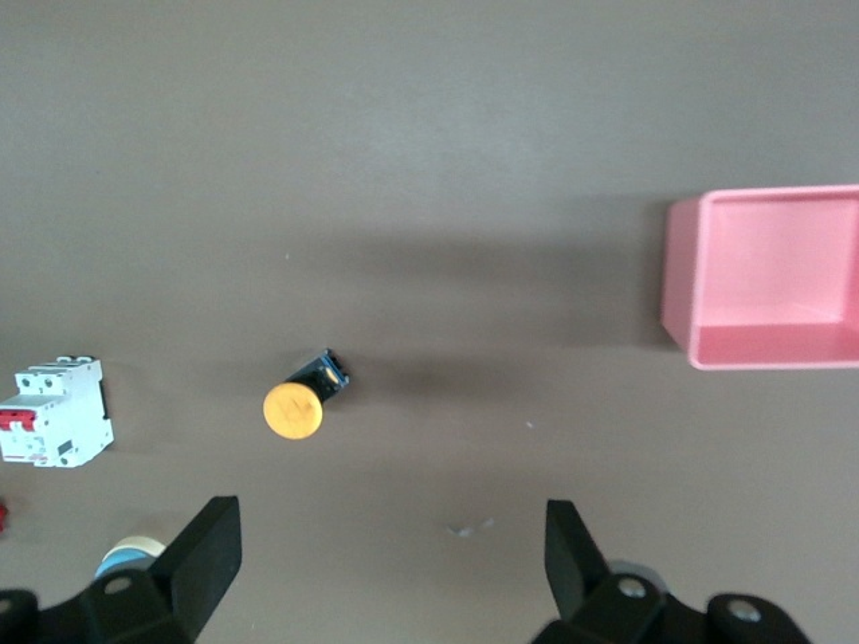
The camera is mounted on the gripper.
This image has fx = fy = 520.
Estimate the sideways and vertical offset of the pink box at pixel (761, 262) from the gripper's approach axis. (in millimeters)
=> 250 mm to the right and 80 mm up
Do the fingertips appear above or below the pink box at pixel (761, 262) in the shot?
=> below
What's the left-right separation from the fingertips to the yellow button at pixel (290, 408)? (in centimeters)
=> 8.0 cm to the left
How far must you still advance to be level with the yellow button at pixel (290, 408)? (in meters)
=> about 0.174 m
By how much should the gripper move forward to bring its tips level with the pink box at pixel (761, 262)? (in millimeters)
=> about 216 mm
